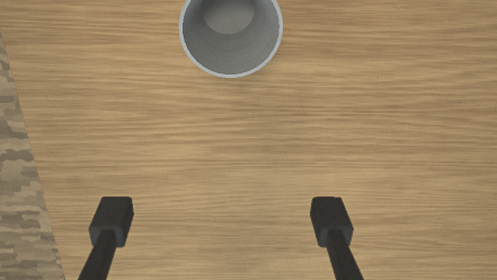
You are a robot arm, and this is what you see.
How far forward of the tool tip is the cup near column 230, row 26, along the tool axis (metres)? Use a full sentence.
For the fingertips to be even with the cup near column 230, row 26, the arm must advance 0.263 metres.
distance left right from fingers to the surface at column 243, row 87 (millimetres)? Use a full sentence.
The horizontal offset in the image from the tool tip to the surface at column 243, row 87 is 22 millimetres right.
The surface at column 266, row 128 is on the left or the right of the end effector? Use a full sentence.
The surface at column 266, row 128 lies to the gripper's right.
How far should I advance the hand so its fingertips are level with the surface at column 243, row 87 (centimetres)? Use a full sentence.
Ignoring sideways offset, the surface at column 243, row 87 is ahead of the fingertips along the gripper's axis by 26.8 centimetres.
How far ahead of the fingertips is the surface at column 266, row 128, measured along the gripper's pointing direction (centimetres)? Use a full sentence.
Measured along the approach axis, the fingertips are short of the surface at column 266, row 128 by 26.9 centimetres.
